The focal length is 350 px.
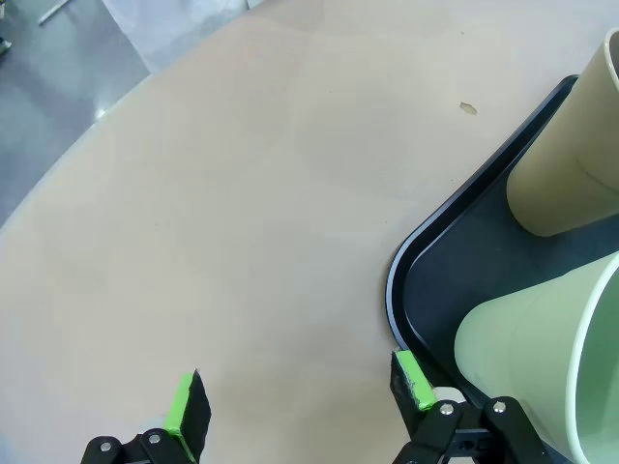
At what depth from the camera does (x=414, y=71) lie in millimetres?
260

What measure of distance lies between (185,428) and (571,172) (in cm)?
21.2

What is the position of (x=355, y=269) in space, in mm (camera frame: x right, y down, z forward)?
(35, 20, 233)

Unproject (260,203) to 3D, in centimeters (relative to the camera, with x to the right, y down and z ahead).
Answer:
(-3.0, -2.6, 24.8)

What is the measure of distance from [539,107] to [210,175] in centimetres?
28.8

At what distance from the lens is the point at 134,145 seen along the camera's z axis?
0.27 m

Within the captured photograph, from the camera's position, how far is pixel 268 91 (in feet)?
0.87

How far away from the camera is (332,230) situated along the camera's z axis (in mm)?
240

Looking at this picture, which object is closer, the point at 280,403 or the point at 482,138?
the point at 280,403

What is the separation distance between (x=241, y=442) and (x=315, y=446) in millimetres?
52

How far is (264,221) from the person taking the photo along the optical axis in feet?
0.80

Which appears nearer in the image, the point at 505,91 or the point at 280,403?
the point at 280,403

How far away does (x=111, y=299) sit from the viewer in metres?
0.24

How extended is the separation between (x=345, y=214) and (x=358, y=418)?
0.14 meters

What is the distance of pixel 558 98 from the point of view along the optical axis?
246mm

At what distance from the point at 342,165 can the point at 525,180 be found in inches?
5.13

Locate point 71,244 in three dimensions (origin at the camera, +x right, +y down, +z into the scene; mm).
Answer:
(-199, 4, 256)

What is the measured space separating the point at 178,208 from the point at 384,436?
221mm

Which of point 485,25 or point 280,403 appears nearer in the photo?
point 280,403

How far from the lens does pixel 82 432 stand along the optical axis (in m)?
0.22

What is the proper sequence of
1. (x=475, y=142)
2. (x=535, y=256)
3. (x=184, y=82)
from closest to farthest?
1. (x=535, y=256)
2. (x=475, y=142)
3. (x=184, y=82)

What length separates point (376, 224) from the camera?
0.24m

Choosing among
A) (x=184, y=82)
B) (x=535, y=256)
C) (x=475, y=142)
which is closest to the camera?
(x=535, y=256)
